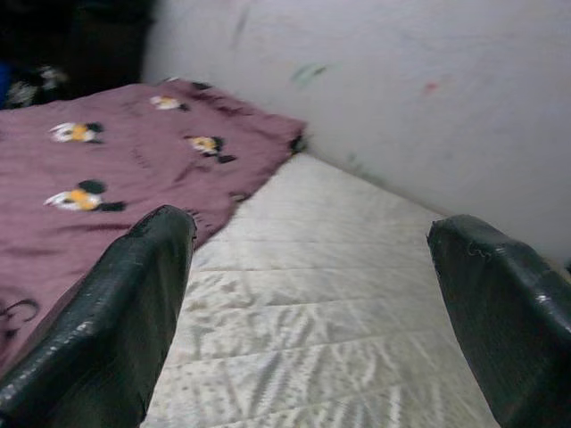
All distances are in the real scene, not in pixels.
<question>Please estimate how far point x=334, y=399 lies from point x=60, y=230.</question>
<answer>53.1cm</answer>
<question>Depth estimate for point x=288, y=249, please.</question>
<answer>84.0cm</answer>
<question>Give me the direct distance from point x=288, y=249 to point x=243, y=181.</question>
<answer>26.3cm</answer>
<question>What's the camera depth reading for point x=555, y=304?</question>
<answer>6.0cm</answer>
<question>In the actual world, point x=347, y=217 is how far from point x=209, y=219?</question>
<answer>43.9cm</answer>
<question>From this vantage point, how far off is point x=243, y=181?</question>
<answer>100.1cm</answer>
